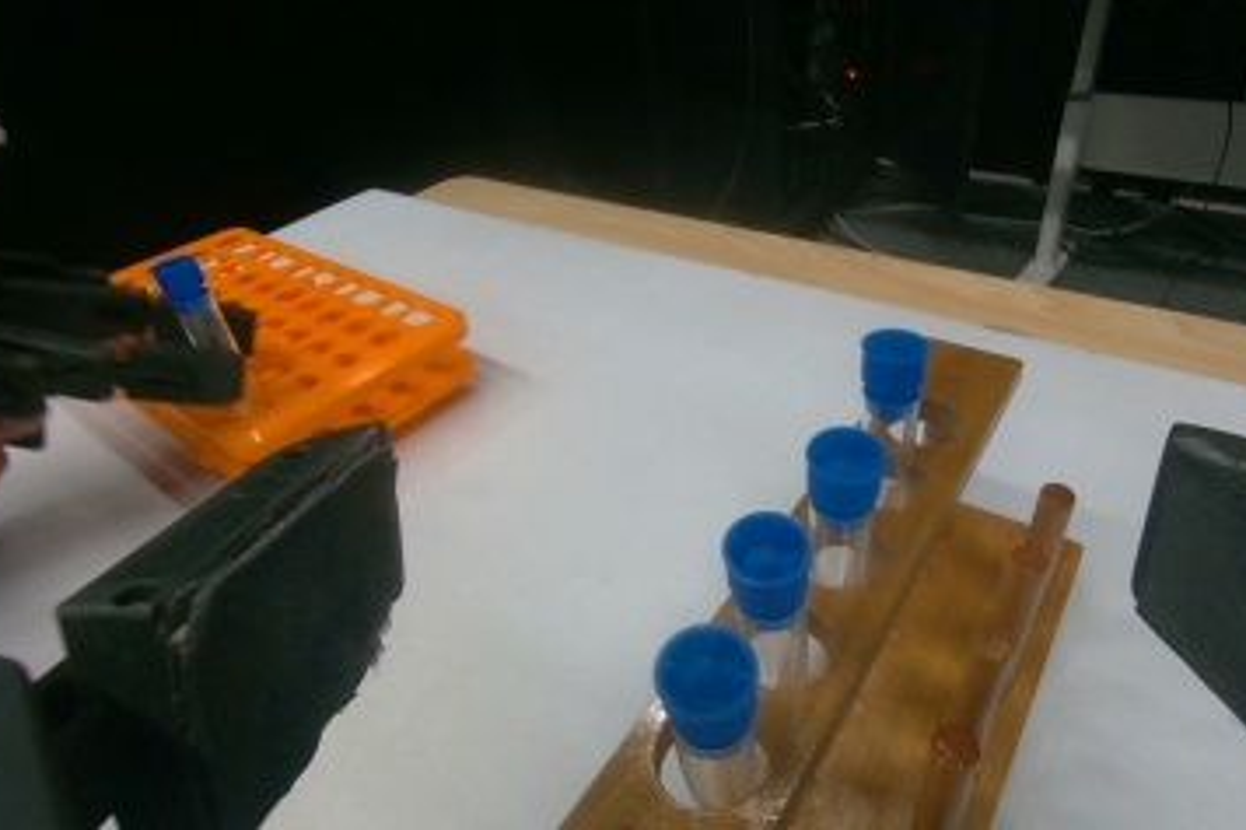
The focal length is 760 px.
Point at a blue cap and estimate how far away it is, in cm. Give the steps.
Location: (708, 670)
Edge pixels: (707, 625), (707, 754)
Apparent size = 754 − 625 = 129 px
Real size ≈ 2.0 cm
Distance from the camera = focal length × real size / apparent size = 760 × 2.0 / 129 = 11.8 cm
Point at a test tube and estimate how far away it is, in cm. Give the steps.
Location: (768, 544)
Edge pixels: (737, 602), (807, 596)
Apparent size = √((807 − 737)² + (602 − 596)²) = 70 px
Real size ≈ 1.3 cm
Distance from the camera = focal length × real size / apparent size = 760 × 1.3 / 70 = 14.1 cm
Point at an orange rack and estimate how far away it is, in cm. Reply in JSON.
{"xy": [362, 358], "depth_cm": 35.5}
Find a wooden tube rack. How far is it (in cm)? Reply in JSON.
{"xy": [887, 740], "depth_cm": 22.0}
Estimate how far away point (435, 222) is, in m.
0.609
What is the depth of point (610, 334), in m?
0.445
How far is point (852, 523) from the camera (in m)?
0.162
